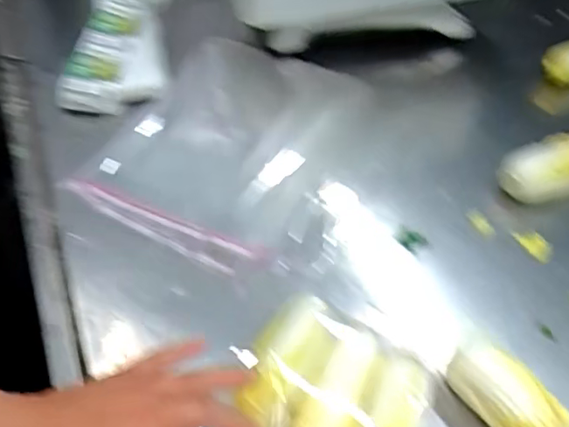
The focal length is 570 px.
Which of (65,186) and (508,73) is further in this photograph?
(508,73)

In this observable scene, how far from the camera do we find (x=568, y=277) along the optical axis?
0.562m

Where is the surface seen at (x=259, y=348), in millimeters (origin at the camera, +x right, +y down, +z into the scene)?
(-19, 104, 439)

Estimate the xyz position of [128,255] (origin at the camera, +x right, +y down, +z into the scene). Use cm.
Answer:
(-15.0, 4.0, 55.1)

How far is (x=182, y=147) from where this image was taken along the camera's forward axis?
0.670 meters

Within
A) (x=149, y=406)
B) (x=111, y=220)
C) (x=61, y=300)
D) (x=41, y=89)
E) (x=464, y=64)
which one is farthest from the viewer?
(x=464, y=64)

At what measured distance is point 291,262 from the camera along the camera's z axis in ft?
1.795

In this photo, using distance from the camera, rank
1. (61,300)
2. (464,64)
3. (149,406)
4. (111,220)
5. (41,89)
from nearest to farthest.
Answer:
(149,406)
(61,300)
(111,220)
(41,89)
(464,64)

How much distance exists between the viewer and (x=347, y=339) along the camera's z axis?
1.467 feet

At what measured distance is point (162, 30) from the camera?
73.1 centimetres

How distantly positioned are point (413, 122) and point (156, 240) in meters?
0.379

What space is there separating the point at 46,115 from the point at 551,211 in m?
0.565

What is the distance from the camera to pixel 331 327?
452 millimetres

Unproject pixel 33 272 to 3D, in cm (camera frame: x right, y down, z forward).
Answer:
(-21.9, 5.2, 50.3)

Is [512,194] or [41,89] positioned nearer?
[512,194]

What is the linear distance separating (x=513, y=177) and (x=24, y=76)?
586mm

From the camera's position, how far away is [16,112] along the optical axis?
626 mm

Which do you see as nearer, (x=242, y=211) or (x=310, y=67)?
(x=242, y=211)

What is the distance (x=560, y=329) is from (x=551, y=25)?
0.529m

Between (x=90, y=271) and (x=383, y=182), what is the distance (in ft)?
1.215

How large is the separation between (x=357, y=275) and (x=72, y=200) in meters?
0.291

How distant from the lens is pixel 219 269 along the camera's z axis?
1.778ft

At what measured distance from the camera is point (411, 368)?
1.508 ft
